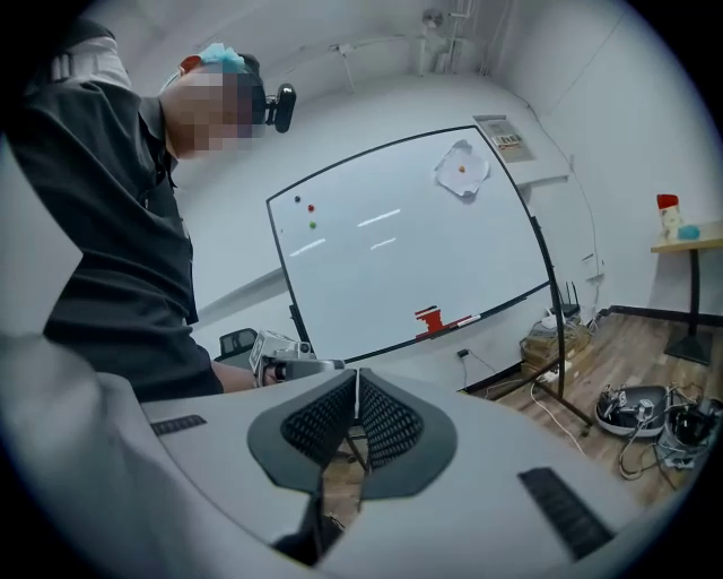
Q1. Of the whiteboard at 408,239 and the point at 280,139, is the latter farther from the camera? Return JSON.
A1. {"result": true}

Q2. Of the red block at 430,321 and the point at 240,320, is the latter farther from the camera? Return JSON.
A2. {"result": true}

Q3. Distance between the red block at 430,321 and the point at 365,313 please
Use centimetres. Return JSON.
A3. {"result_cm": 27.7}

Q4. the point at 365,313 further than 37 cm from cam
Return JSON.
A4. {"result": true}

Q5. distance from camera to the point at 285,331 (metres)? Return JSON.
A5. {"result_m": 1.390}

